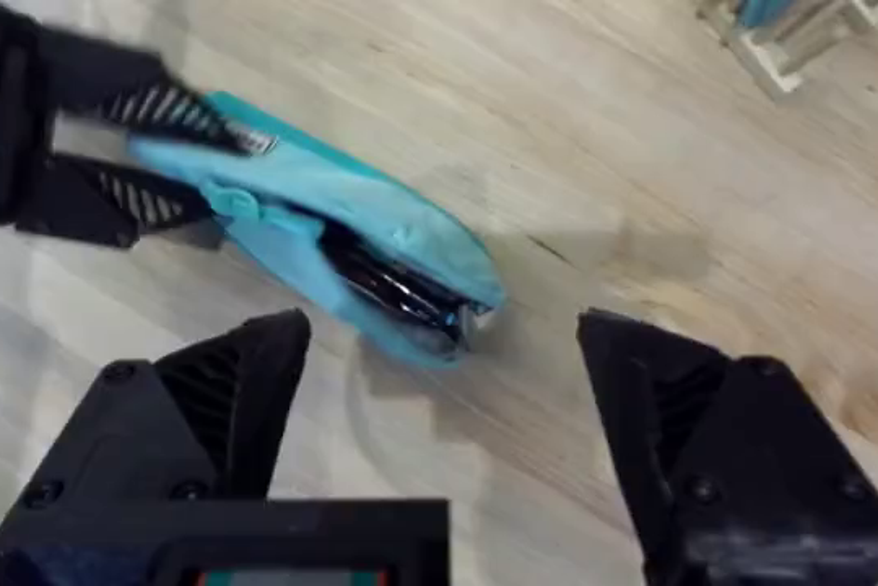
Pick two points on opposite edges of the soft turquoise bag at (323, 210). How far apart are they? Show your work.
True size ≈ 8.5 cm
Edge pixels: (279, 277), (357, 160)
Size in pixels = √((357 − 279)² + (277 − 160)²) = 141 px
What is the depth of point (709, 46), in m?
0.384
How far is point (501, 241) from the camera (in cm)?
39.3
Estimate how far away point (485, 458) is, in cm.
39.7
